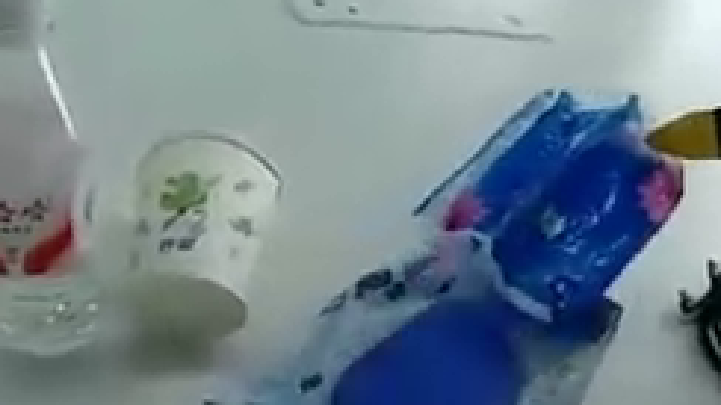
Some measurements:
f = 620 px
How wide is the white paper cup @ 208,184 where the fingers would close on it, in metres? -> roughly 0.058m
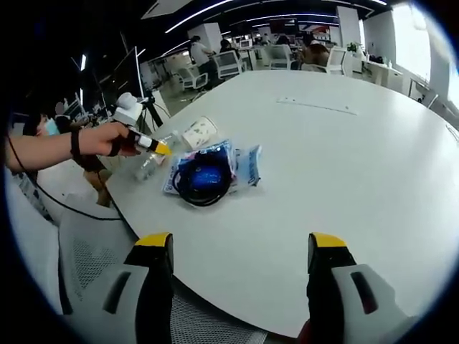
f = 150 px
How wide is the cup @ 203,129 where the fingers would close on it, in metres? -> roughly 0.060m
